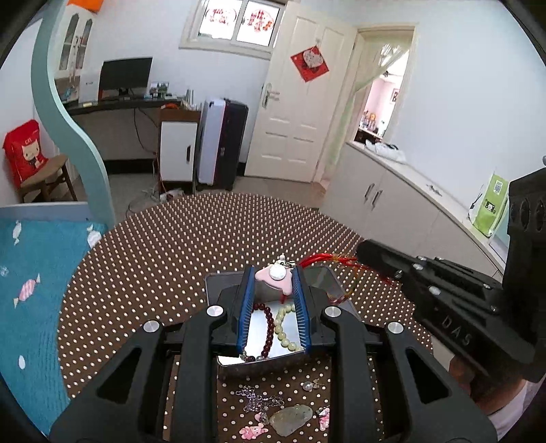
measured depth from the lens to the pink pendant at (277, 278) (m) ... 0.118
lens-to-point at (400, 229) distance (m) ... 0.895
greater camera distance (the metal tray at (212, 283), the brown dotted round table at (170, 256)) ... brown dotted round table
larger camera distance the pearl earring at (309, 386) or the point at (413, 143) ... point at (413, 143)
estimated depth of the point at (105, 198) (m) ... 0.552
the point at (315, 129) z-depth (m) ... 2.107
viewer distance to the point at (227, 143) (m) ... 1.598
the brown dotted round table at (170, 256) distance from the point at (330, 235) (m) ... 0.303
